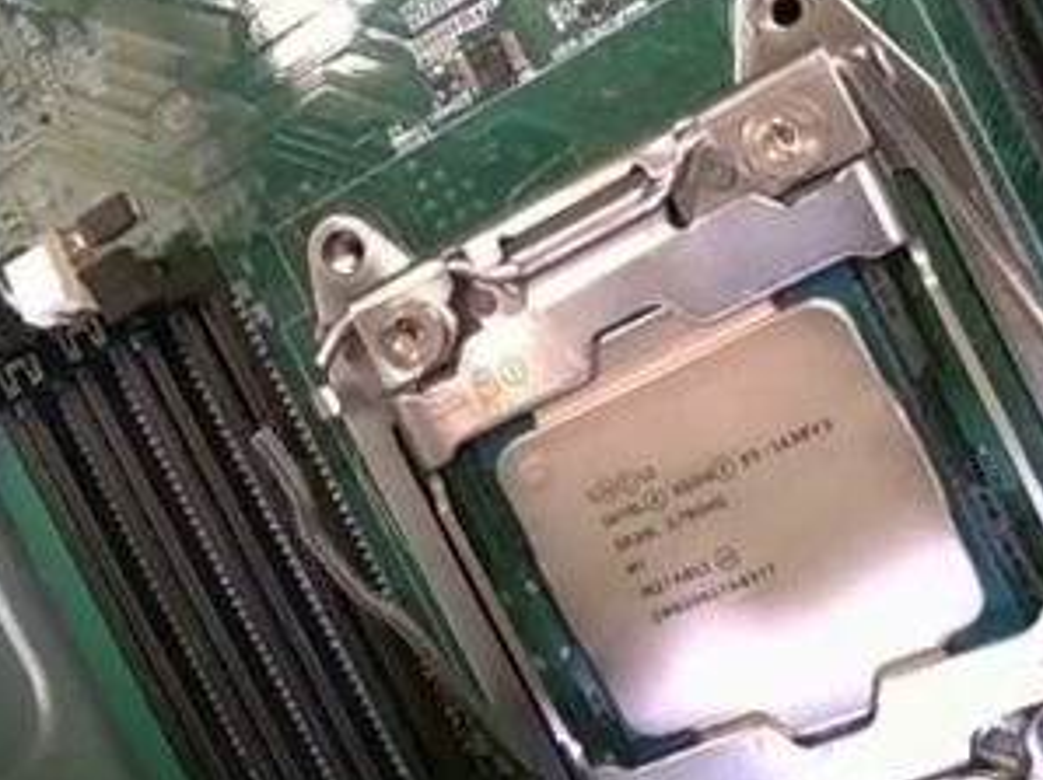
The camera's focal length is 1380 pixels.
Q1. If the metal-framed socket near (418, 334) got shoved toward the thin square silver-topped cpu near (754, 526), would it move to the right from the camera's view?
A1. Yes

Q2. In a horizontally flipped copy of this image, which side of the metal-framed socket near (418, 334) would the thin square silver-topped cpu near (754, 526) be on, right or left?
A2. Left

